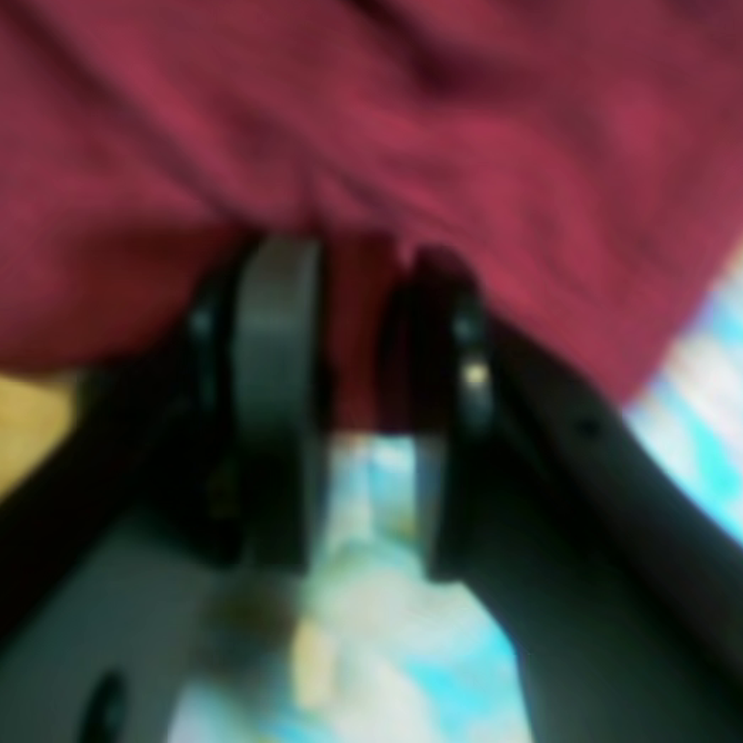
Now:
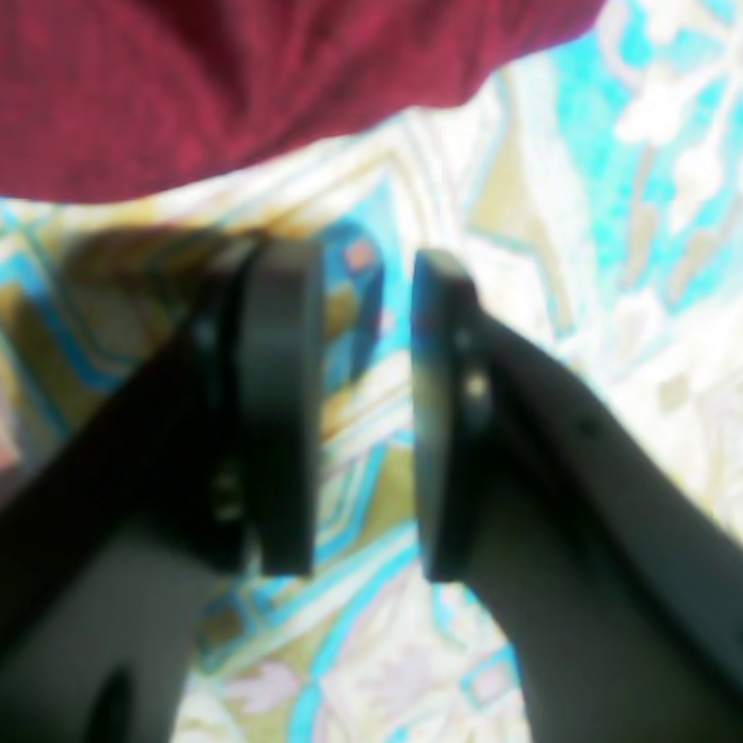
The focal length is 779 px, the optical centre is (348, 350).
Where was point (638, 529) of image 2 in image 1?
on the gripper
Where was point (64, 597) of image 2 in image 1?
on the gripper
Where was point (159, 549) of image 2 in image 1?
on the gripper
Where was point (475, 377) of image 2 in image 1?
on the gripper
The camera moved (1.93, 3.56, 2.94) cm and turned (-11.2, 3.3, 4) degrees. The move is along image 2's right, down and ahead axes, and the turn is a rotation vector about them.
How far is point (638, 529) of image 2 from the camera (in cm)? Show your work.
Same point in image 1: it moves with the camera, so can't triangulate
Depth by eye ≈ 6.6 cm
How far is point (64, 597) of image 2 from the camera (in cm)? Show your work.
Same point in image 1: it moves with the camera, so can't triangulate
Depth by eye ≈ 6.2 cm
